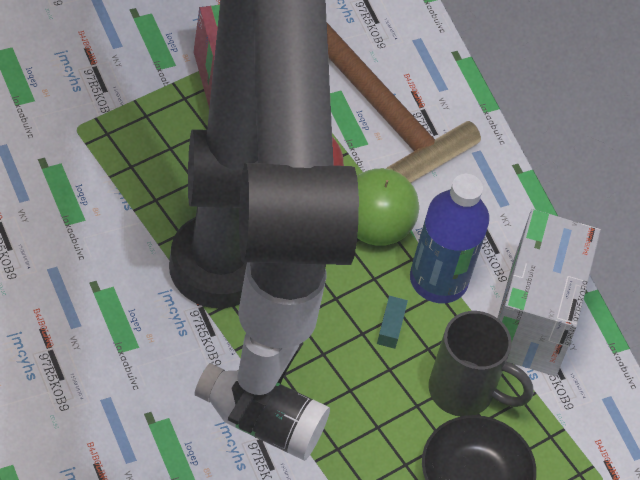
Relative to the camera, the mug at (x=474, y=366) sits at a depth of 2.26m.
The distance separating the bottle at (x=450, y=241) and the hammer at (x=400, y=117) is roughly 0.23m.
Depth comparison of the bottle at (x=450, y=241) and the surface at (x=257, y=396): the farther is the bottle at (x=450, y=241).
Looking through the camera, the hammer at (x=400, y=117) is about 2.50m away.
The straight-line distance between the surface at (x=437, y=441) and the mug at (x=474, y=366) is 0.09m.
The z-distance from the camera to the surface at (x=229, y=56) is 2.13m.
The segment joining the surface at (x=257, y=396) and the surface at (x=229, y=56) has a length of 0.38m.
